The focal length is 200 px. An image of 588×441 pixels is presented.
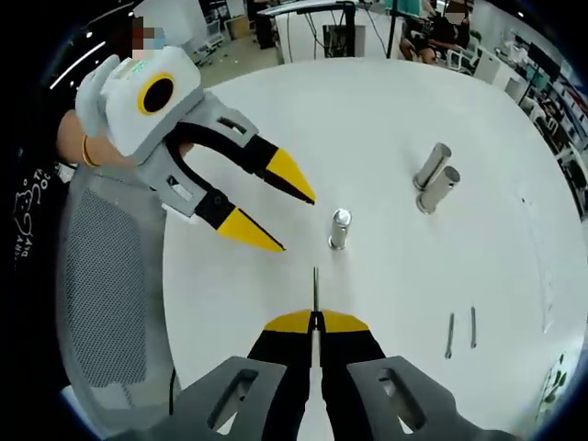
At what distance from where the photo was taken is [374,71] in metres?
0.326

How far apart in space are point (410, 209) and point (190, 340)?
0.293 meters

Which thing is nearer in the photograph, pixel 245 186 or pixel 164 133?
pixel 164 133

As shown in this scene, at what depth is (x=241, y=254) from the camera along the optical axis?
0.197 m

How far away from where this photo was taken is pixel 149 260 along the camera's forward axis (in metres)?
0.235

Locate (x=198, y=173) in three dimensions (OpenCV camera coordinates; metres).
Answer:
(-0.159, -0.075, 0.249)

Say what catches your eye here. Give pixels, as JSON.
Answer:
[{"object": "cotter pin", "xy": [314, 289]}]

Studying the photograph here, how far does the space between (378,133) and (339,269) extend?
0.197 metres

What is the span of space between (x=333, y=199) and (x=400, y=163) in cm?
10.4

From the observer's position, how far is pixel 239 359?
5.4cm

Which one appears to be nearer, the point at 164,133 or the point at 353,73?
the point at 164,133

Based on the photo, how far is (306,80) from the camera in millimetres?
318

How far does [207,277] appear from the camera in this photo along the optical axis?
191mm

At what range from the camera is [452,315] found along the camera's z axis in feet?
0.487

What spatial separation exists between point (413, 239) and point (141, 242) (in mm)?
378

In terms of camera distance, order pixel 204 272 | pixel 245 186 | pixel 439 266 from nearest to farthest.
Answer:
pixel 439 266 < pixel 204 272 < pixel 245 186

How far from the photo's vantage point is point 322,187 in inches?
8.57

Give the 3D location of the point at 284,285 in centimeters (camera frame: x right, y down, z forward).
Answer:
(-2.2, 5.9, 18.2)
